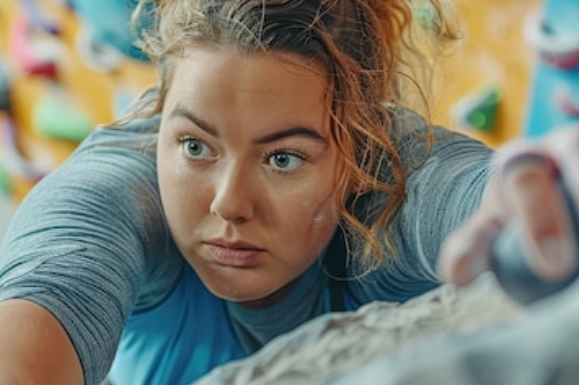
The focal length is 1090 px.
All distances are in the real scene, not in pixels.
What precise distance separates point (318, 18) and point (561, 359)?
43cm

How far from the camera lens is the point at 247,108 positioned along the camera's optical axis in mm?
601

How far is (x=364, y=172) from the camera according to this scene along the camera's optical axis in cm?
66

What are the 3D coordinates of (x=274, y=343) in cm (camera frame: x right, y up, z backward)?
(-1, -5, -37)

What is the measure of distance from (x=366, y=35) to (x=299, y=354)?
0.35 m

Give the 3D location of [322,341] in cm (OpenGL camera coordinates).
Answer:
(1, -5, -36)

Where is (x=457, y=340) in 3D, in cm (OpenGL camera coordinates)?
(4, -4, -27)

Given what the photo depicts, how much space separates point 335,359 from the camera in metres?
0.35

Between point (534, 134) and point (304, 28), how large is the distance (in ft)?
1.97

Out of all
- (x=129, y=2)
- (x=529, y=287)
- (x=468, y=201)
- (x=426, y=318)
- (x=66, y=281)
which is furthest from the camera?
(x=129, y=2)

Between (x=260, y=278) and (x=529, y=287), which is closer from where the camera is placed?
(x=529, y=287)

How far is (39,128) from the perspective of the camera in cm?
143

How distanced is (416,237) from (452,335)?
30 centimetres

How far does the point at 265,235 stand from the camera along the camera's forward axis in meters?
0.62

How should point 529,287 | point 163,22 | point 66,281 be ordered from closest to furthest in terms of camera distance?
point 529,287
point 66,281
point 163,22

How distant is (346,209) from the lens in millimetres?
658

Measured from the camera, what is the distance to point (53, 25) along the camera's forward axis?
139 centimetres

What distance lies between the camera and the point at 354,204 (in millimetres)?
663

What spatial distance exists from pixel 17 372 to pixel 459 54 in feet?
2.94

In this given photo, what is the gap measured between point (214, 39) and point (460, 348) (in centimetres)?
41

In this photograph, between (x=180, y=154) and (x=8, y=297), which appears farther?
(x=180, y=154)

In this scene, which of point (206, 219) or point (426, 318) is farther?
point (206, 219)

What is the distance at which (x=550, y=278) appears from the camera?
293 millimetres
